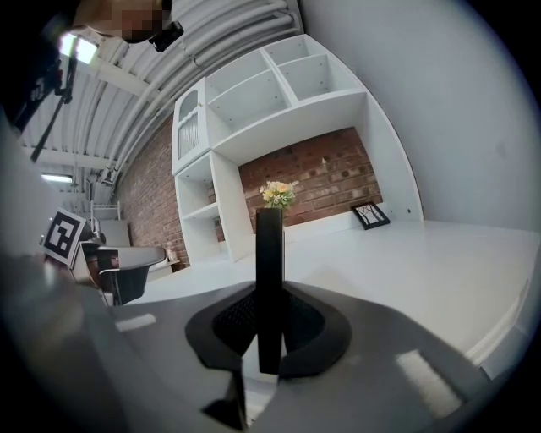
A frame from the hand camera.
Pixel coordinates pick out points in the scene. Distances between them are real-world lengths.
The spot at pixel 292,243 and the spot at pixel 305,227 sit about 0.097 m from each other.
Seen from the camera, the spot at pixel 335,251 lies at a depth of 0.327 m.
Looking through the camera, the spot at pixel 305,227 is about 0.593 m away.
The spot at pixel 252,197 sits 0.773 m from the camera.
In this image, the depth of the spot at pixel 193,173 is roughly 0.613 m.
